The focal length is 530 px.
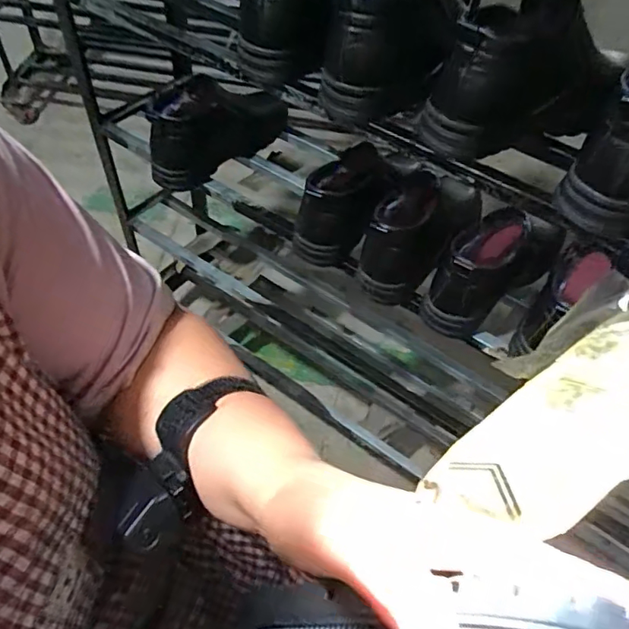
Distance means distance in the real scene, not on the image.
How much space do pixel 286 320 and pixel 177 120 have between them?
0.402 metres

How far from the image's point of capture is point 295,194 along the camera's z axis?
889 millimetres

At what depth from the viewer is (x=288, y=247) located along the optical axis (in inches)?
44.64

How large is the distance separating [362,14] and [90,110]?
62.4 cm

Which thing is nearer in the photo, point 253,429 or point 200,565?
point 253,429

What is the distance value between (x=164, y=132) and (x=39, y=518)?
65.2 cm

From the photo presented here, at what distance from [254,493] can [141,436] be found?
0.380ft

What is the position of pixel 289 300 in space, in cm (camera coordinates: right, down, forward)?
(-6.0, -3.4, 129.2)

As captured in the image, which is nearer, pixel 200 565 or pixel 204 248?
pixel 200 565

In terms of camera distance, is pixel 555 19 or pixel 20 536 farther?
pixel 555 19

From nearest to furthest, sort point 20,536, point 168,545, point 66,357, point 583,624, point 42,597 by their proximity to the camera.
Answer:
point 583,624
point 20,536
point 42,597
point 66,357
point 168,545

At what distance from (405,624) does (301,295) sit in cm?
112.3

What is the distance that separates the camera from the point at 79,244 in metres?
0.308

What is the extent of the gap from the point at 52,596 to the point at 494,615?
0.235m

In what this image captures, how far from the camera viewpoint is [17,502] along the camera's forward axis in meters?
0.250

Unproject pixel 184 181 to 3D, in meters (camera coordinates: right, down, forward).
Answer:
(-0.206, -0.209, 0.835)

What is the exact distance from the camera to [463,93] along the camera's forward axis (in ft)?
1.728

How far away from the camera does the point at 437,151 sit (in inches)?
22.04

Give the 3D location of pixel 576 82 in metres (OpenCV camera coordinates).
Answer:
(0.261, -0.231, 0.526)

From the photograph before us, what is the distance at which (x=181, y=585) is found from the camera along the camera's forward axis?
422mm

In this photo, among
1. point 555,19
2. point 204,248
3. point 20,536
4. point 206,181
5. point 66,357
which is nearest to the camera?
point 20,536

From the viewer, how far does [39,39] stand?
6.371ft

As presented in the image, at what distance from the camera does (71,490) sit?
30.0 centimetres
